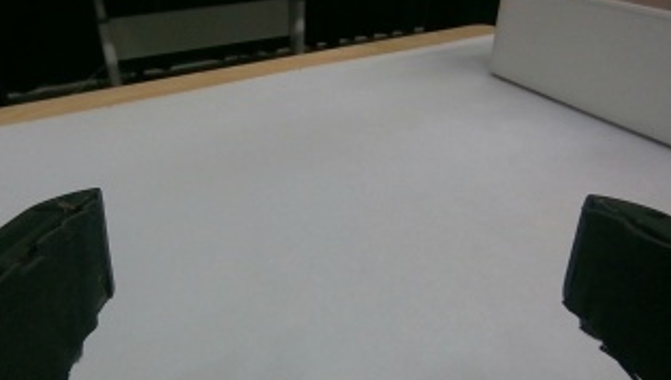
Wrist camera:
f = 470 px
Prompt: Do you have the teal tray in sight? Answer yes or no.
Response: No

